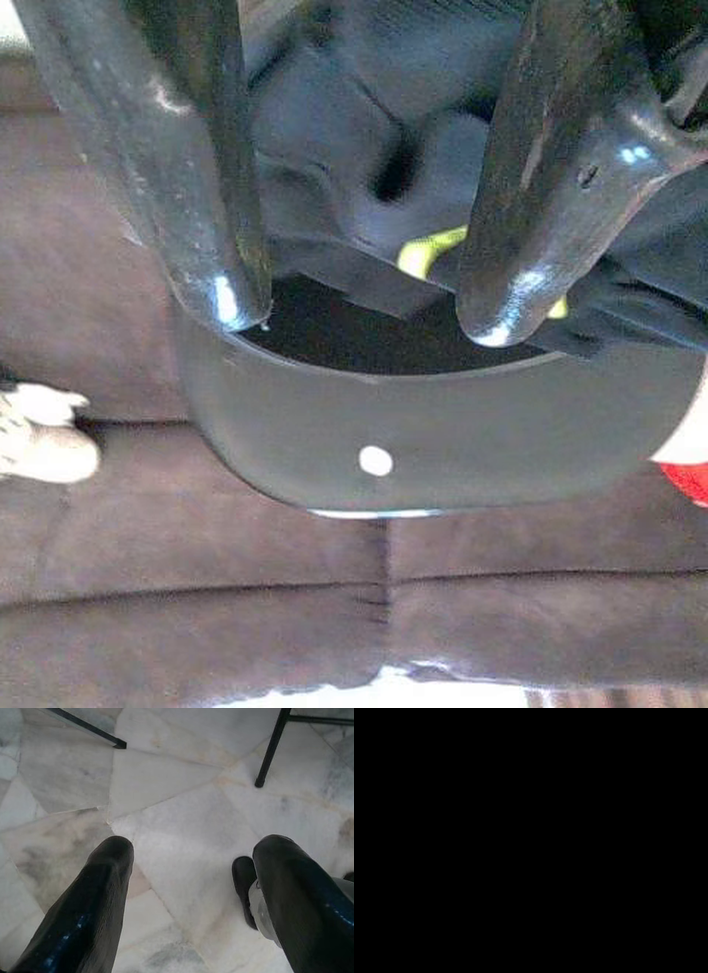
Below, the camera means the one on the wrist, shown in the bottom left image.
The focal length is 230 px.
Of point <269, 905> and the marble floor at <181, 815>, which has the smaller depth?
point <269, 905>
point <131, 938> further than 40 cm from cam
Yes.
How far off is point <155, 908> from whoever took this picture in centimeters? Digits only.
57.9
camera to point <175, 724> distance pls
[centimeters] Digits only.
62.6
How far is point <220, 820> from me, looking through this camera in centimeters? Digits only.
59.5
